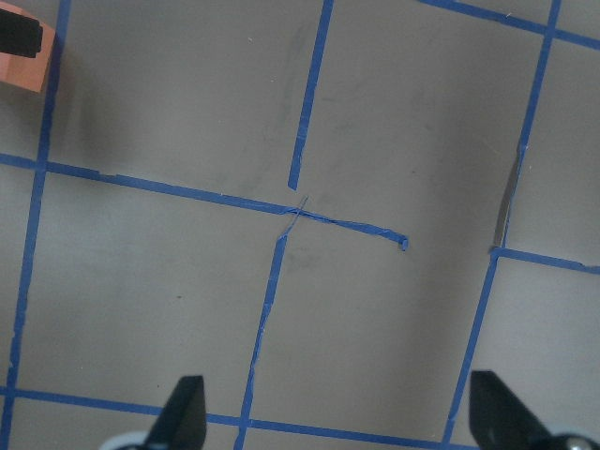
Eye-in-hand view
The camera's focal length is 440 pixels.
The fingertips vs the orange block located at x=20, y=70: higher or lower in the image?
lower
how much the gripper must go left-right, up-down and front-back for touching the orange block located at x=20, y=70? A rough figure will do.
255 millimeters left; 166 millimeters up; 232 millimeters forward
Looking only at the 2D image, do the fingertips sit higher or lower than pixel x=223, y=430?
higher
